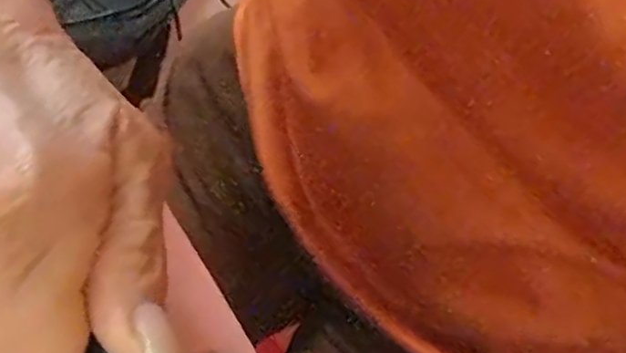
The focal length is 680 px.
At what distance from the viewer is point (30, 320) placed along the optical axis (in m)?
0.124

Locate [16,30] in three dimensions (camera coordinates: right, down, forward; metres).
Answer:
(-0.073, -0.035, 0.164)

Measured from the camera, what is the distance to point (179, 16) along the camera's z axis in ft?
1.930

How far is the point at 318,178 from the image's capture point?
0.337 m

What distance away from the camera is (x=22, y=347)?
123 mm

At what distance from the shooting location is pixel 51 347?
125mm

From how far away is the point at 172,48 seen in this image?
58.0cm

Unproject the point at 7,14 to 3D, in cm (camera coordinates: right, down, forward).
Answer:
(-7.6, -4.0, 16.7)

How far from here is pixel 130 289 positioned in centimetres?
13.7

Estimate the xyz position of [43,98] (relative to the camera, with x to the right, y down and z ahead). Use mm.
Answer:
(-60, -17, 148)

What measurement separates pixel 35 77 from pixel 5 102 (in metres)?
0.013

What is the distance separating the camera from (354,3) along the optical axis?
0.324m

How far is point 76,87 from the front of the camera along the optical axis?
0.510ft
